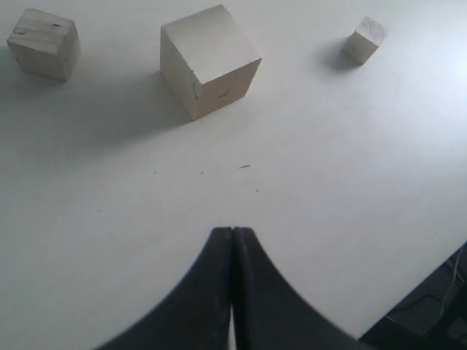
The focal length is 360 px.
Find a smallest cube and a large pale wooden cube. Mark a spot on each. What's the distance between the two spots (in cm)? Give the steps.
Smallest cube: pixel (365, 40), depth ≈ 48.3 cm
Large pale wooden cube: pixel (209, 61), depth ≈ 36.8 cm
Offset across the image ≈ 20.9 cm
Depth offset = 48.3 − 36.8 = 11.5 cm
Straight-line distance = √(offset across the image² + depth offset²) = √(20.9² + 11.5²) = 23.9 cm
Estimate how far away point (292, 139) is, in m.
0.45
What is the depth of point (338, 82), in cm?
49.6
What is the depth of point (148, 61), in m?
0.45
